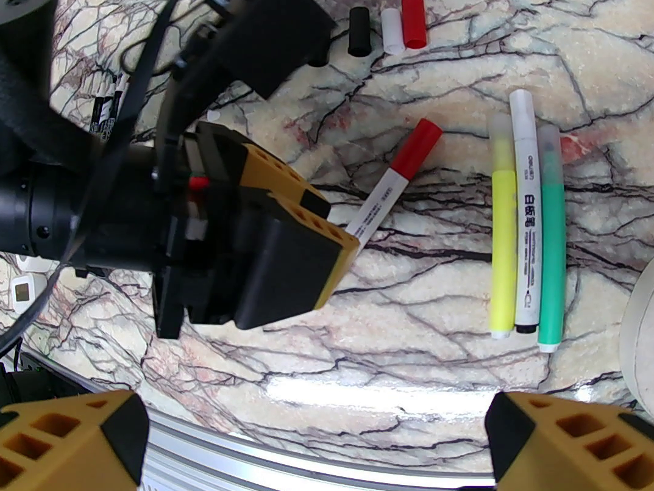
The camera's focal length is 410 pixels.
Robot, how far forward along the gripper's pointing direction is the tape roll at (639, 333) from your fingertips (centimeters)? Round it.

roughly 4 cm

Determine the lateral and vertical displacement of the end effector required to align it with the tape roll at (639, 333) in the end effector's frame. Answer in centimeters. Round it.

17 cm right / 6 cm down

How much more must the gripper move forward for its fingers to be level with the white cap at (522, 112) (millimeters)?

roughly 158 mm

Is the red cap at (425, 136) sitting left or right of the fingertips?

right

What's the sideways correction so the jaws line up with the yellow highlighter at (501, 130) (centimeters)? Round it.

11 cm right

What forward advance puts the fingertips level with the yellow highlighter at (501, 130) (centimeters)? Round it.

roughly 17 cm

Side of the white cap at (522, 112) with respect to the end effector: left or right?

right

